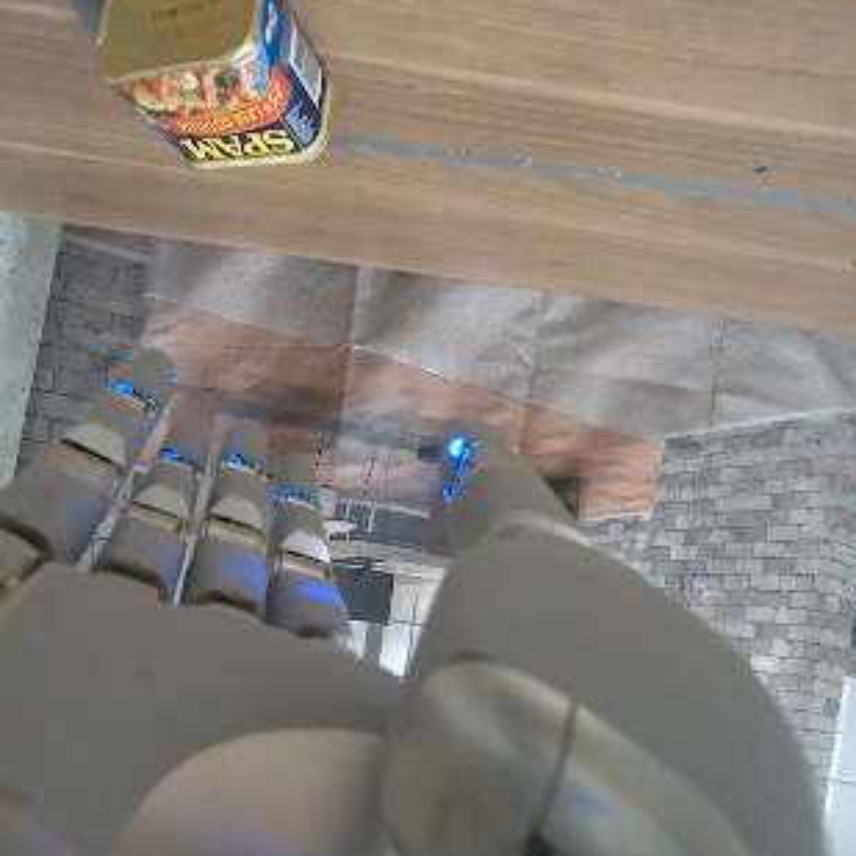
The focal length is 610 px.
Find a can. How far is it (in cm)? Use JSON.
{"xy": [209, 65], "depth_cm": 28.1}
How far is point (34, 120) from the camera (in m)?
0.459
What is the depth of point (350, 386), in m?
0.676
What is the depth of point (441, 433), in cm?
70.5
